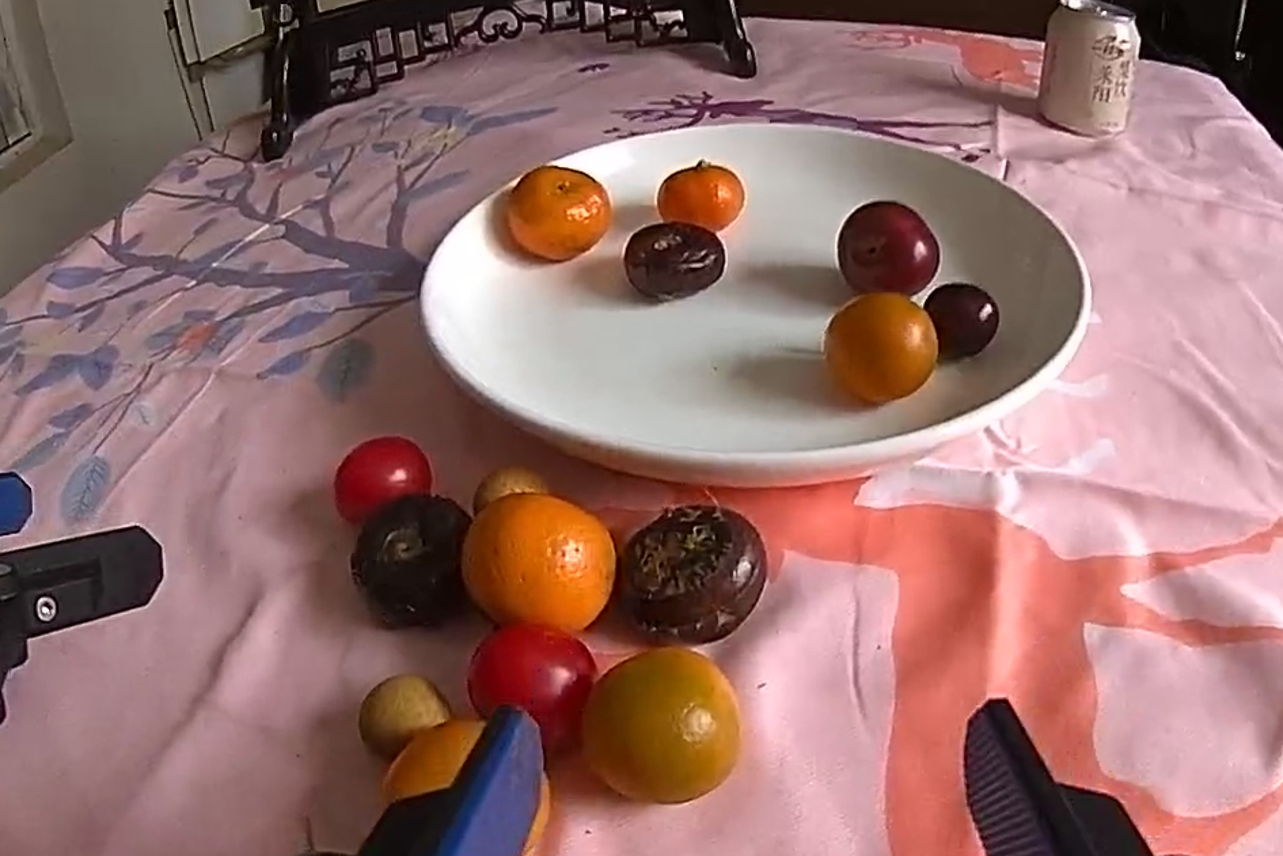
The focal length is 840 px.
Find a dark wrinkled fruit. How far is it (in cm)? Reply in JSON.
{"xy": [676, 261], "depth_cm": 31.7}
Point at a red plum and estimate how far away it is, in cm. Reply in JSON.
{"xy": [887, 247], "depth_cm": 30.3}
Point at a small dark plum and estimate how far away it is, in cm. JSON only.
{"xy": [961, 319], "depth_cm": 28.2}
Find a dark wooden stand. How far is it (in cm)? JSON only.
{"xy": [512, 22], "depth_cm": 57.6}
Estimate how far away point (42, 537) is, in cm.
24.5
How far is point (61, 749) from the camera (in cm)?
18.3
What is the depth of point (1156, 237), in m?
0.38
